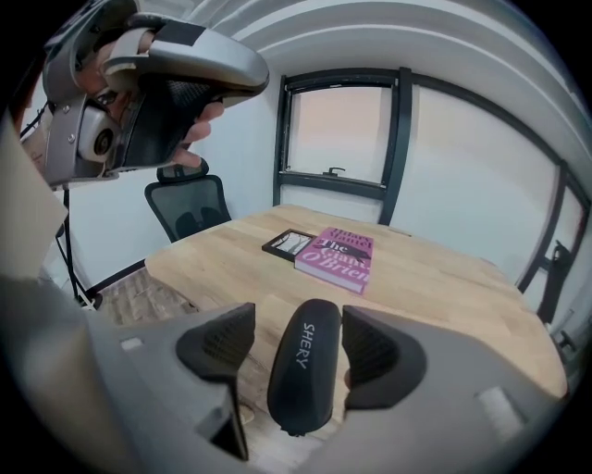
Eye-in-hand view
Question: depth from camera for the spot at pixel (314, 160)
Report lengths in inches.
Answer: Approx. 41.3 in

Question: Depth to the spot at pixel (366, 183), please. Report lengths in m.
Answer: Approx. 0.886 m

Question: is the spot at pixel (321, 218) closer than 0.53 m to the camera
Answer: No

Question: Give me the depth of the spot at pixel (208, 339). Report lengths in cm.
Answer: Approx. 4.8 cm

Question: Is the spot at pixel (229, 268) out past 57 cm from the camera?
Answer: No

